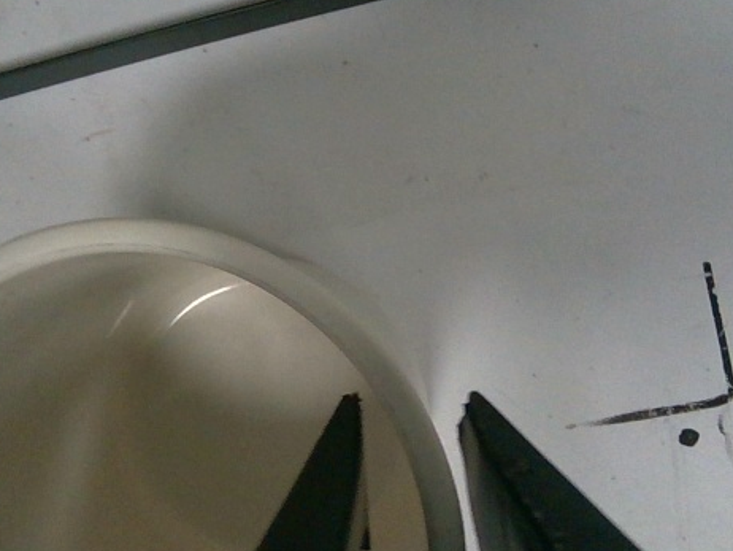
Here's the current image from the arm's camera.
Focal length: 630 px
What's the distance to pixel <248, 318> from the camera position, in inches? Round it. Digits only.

6

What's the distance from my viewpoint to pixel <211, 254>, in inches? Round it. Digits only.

3

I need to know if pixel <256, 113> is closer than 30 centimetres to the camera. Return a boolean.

True

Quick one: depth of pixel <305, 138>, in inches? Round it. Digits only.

7

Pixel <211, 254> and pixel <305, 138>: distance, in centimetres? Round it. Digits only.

9

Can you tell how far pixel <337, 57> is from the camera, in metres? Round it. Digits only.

0.17

